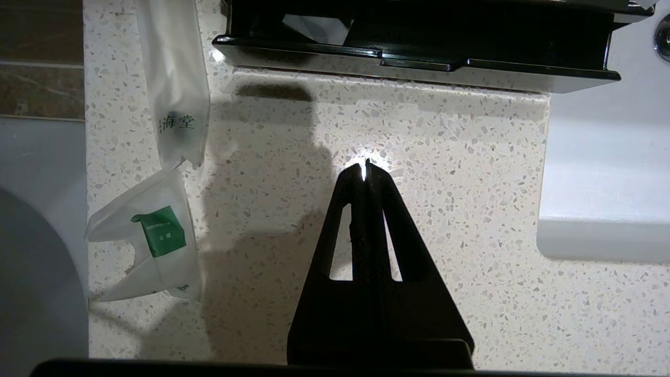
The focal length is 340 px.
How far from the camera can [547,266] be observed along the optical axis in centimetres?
24.5

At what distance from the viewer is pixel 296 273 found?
0.781ft

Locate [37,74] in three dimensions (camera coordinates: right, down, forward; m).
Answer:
(-0.408, -0.162, 0.461)

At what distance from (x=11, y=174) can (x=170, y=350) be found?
0.397 meters

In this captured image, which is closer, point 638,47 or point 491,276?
point 491,276

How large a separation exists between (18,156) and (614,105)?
740 mm

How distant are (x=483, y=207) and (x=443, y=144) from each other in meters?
0.053

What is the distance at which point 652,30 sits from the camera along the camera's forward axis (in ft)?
1.247

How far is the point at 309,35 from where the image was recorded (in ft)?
0.684

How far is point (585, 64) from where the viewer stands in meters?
0.188

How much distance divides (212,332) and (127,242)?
8.6 centimetres

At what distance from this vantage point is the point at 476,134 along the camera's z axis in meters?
0.234

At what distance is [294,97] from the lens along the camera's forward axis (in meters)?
0.227

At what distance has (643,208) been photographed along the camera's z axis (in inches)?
15.11

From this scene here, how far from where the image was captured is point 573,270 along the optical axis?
24.6 centimetres

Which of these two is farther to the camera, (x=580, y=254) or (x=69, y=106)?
(x=69, y=106)

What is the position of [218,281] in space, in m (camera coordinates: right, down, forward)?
(-0.082, 0.062, 0.236)

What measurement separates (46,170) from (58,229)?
3.16 inches

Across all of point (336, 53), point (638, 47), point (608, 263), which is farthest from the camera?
point (638, 47)

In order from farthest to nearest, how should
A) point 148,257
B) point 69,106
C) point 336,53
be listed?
point 69,106
point 148,257
point 336,53

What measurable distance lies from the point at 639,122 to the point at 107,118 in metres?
0.526

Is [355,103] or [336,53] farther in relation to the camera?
[355,103]

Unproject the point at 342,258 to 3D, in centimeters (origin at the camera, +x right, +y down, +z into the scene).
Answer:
(0.5, 4.6, 23.5)
